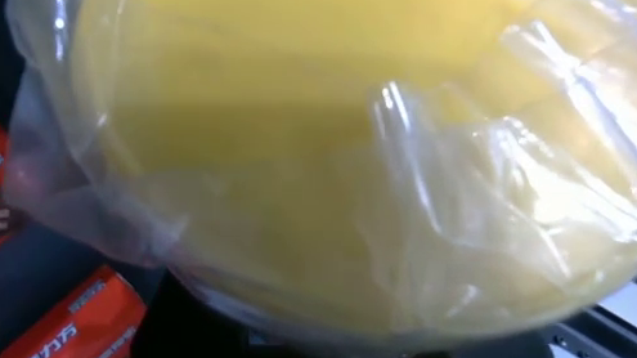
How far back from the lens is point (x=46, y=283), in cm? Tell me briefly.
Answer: In this image, the depth of point (x=46, y=283) is roughly 34.4 cm.
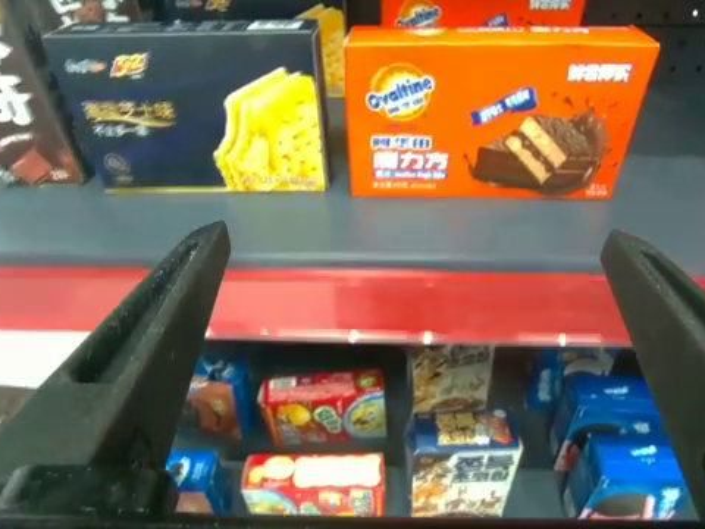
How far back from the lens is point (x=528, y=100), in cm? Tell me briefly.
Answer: In this image, the depth of point (x=528, y=100) is roughly 27.7 cm.
